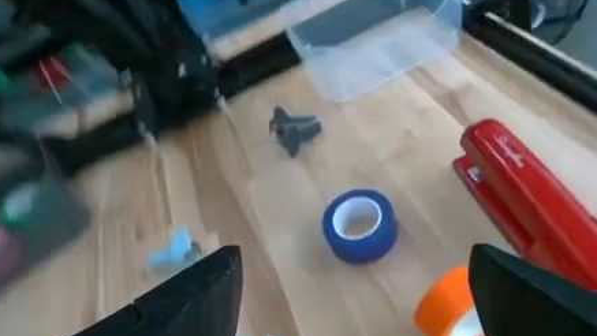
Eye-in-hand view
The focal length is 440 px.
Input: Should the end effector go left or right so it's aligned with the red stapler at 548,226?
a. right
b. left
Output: a
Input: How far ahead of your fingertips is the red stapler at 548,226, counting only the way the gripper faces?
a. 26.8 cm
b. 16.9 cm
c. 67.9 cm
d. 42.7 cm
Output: b
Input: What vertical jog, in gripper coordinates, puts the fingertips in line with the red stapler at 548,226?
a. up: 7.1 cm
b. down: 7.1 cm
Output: b
